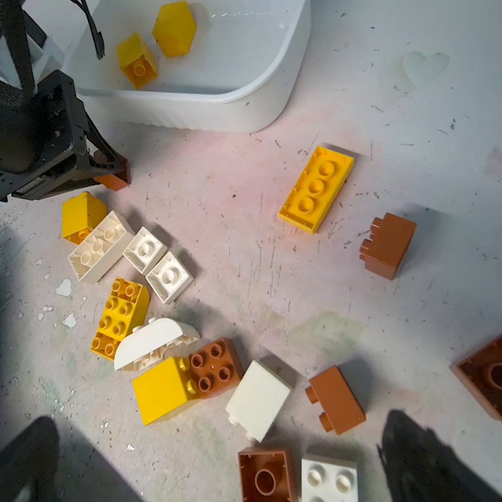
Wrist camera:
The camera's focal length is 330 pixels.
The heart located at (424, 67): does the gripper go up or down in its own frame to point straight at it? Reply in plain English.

In the gripper's frame, the vertical direction toward the heart located at (424, 67) is up.

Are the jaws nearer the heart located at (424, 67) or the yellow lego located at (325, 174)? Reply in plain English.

Relative to the fingertips, the closer of the heart located at (424, 67) and the yellow lego located at (325, 174) is the yellow lego.

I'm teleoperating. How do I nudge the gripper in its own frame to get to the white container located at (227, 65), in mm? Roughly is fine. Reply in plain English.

For the jaws to reach the white container located at (227, 65), they need to travel 20 millimetres to the right, 83 millimetres up and 336 millimetres forward.

